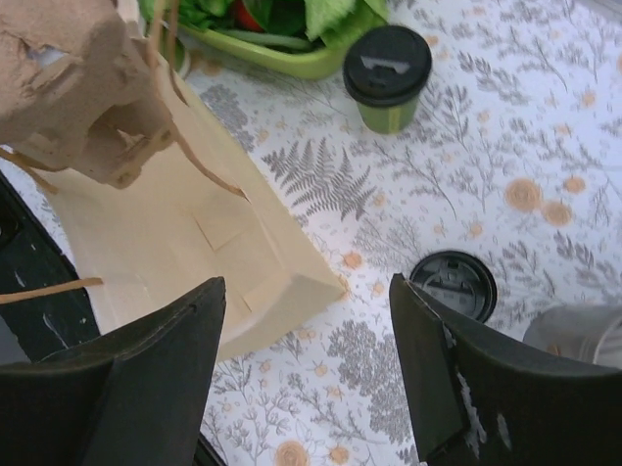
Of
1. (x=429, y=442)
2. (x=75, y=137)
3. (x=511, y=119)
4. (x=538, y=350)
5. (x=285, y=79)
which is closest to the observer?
(x=538, y=350)

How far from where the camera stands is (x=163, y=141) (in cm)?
24.2

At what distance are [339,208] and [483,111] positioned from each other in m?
0.21

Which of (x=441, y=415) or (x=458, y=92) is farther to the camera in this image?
(x=458, y=92)

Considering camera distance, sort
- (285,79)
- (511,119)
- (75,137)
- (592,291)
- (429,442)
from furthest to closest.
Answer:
(285,79) → (511,119) → (592,291) → (75,137) → (429,442)

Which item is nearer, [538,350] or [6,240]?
[538,350]

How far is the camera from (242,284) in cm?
49.2

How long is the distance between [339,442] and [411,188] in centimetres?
30.8

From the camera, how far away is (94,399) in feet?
0.20

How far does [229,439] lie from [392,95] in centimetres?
42.9

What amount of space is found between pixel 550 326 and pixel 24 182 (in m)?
0.74

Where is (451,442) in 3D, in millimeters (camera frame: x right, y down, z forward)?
(31, 47, 85)

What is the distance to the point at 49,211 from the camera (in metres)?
0.56

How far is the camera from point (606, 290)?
1.327 ft

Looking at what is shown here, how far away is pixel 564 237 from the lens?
1.389 ft

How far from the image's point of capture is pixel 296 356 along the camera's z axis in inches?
18.11

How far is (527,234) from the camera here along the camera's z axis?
432mm

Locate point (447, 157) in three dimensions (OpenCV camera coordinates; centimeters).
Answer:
(16.6, -9.2, 46.9)

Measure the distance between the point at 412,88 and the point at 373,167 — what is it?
0.418 feet

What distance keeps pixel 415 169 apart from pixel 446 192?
46 millimetres

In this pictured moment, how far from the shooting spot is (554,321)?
358mm

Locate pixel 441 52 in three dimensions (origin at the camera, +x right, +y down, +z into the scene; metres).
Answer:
(0.169, -0.234, 0.496)

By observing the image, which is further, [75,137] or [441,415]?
[75,137]
